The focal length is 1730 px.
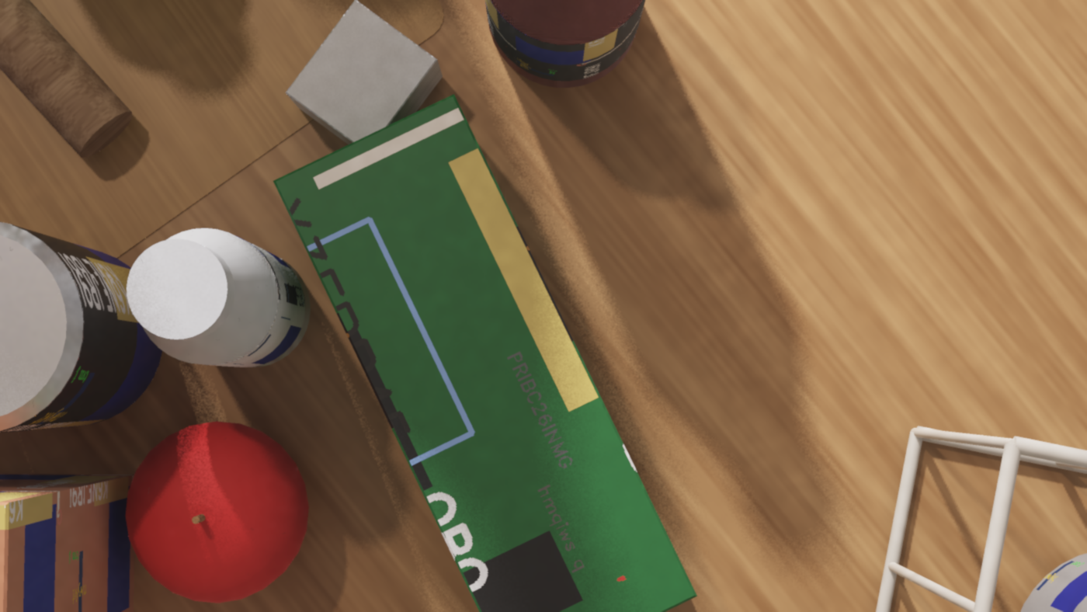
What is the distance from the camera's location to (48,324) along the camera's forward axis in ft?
1.730

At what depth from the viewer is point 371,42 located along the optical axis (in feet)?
2.033

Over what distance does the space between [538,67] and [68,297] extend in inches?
7.46

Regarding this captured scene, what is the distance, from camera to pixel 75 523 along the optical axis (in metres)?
0.563

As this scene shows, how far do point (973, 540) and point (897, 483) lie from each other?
0.116 ft

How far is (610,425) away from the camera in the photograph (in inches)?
22.71

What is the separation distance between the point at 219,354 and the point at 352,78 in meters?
0.124

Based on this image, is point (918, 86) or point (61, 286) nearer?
point (61, 286)

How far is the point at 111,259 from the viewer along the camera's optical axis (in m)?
0.627

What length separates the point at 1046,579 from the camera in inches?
25.07

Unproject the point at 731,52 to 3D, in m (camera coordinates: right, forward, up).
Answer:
(0.071, 0.655, 0.096)

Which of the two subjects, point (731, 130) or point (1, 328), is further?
point (731, 130)

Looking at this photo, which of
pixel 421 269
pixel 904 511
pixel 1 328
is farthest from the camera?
pixel 904 511

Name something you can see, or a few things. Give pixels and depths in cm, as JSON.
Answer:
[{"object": "bottle", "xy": [218, 300], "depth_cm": 51.6}]

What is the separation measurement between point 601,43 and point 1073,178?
198 mm

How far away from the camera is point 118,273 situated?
0.607 meters

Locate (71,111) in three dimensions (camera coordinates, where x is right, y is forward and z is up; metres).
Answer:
(-0.171, 0.628, 0.070)

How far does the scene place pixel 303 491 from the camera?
61.4 centimetres
